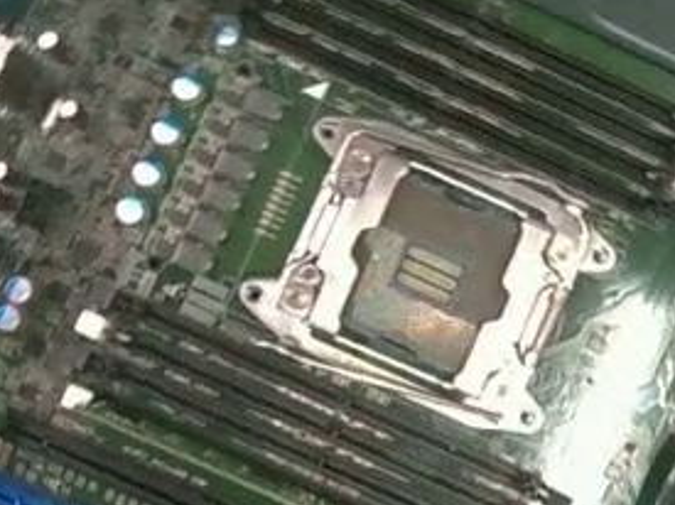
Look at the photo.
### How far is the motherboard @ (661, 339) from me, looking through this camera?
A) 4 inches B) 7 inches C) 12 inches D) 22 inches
C)

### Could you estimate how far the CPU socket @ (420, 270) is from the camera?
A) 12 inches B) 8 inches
A)

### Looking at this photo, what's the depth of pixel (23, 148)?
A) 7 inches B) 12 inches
B)

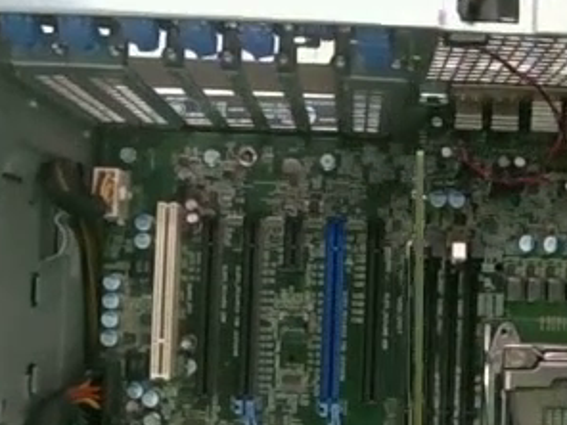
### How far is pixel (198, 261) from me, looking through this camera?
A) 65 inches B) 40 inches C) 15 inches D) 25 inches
C)

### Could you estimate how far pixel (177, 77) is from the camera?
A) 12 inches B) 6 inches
A)

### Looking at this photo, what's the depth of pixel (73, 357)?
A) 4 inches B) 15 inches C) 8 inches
B)

